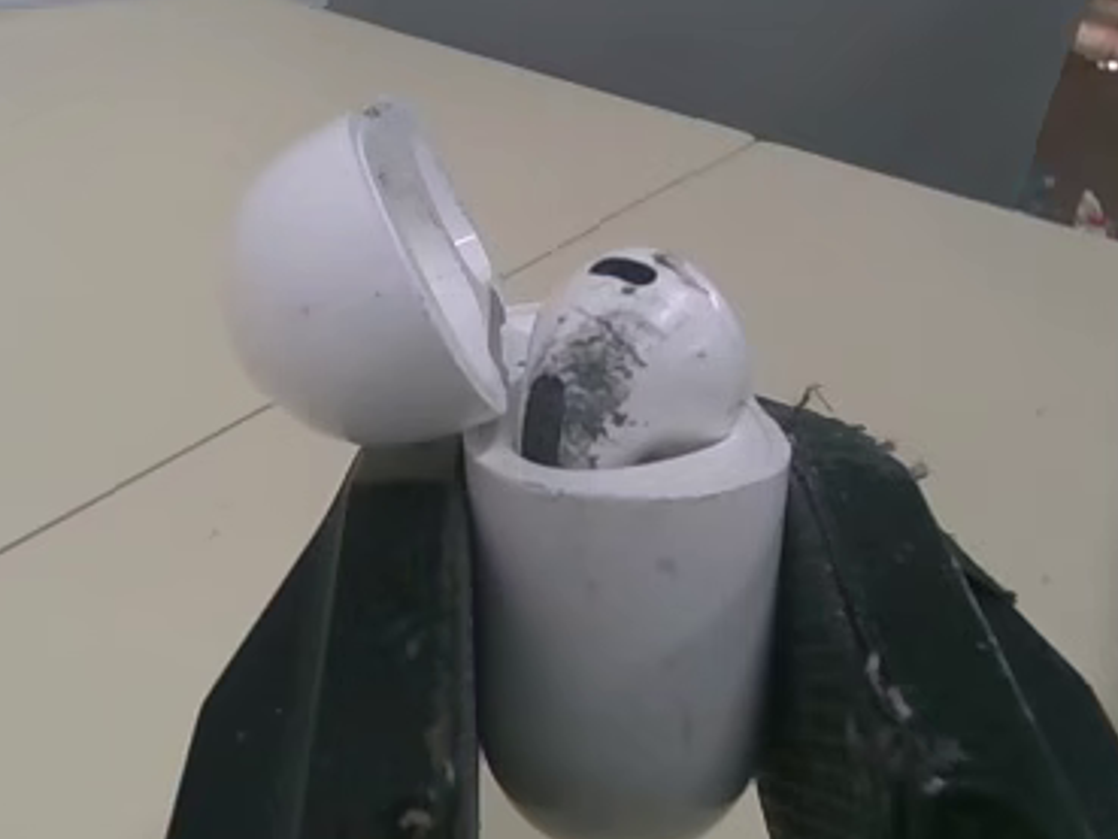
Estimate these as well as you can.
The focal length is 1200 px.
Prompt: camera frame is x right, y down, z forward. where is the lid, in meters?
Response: -0.008, -0.002, 0.070

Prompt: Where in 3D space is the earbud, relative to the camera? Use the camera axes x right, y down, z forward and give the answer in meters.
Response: 0.008, 0.001, 0.072

